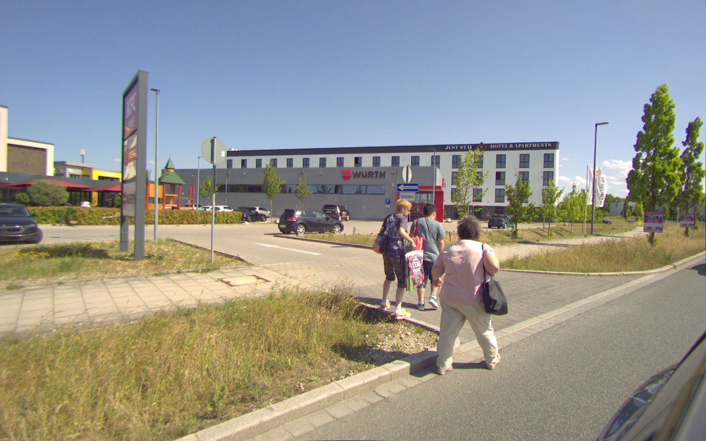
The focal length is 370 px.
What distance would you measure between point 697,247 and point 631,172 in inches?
145

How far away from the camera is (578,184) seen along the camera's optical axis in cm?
3686

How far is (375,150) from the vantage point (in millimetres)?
77022

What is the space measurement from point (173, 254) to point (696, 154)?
29420 millimetres

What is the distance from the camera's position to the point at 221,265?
27.7 feet

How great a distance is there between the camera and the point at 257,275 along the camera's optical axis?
25.0 feet

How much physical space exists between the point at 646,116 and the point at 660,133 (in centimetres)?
104

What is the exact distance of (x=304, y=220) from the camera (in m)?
20.7

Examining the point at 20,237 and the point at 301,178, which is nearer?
the point at 20,237

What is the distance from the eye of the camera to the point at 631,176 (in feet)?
52.1

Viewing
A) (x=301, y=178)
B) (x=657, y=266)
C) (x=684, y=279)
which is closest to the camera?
(x=684, y=279)

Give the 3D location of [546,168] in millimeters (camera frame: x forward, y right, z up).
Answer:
(66938, 36338, 8462)

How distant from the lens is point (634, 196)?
51.5 feet

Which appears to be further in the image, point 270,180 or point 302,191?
point 302,191

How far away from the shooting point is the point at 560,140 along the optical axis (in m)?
66.2

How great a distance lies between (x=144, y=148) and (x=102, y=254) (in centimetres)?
320

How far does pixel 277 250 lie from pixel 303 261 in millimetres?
3005

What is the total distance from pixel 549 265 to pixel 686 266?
4.92 m

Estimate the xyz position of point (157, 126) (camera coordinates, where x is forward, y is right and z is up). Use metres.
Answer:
(14.70, -7.69, 3.47)

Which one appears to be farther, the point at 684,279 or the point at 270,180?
the point at 270,180

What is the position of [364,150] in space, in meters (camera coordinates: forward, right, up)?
(77.77, 3.50, 13.48)

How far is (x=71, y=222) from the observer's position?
2530 centimetres

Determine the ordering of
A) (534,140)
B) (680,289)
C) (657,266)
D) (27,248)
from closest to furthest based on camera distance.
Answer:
(680,289) < (657,266) < (27,248) < (534,140)
